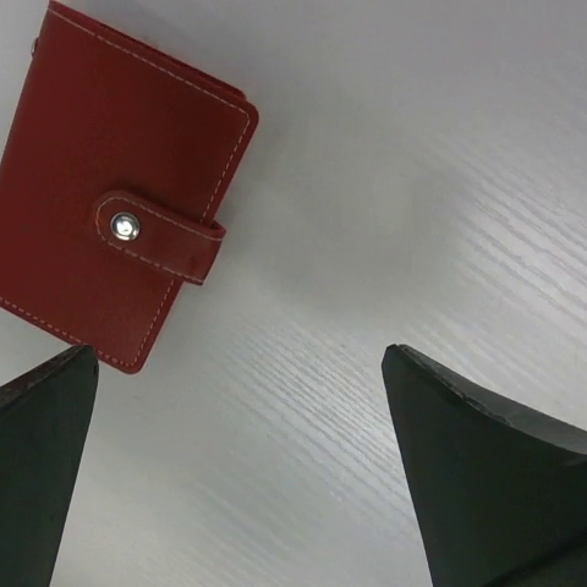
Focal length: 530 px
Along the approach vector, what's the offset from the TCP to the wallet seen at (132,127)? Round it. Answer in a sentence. Depth-wise, along the approach, the wallet lies in front of the fingers by 7cm.
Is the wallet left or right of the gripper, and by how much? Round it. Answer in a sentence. For the fingers to line up with the wallet, the hand should shift 3cm left.
